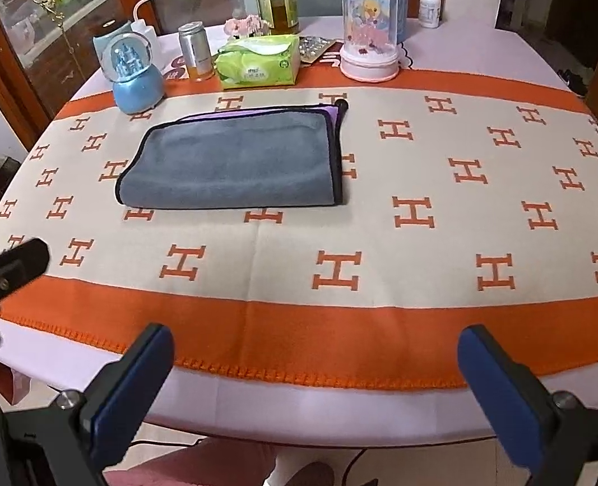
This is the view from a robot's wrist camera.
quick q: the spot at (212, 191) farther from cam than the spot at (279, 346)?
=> yes
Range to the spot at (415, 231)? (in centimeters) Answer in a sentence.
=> It's about 36.9cm away.
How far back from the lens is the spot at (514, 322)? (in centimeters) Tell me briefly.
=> Roughly 29.6cm.
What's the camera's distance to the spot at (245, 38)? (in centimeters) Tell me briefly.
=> About 54.3cm.
